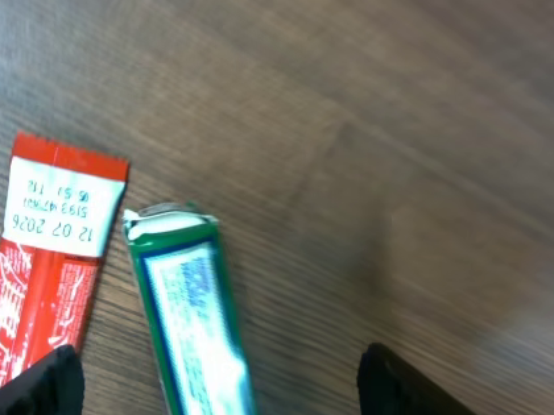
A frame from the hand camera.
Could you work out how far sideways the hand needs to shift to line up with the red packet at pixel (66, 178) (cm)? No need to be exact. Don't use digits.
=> Left by five centimetres
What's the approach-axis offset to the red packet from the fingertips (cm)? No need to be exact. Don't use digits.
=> Five centimetres
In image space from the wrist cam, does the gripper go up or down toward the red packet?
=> Up
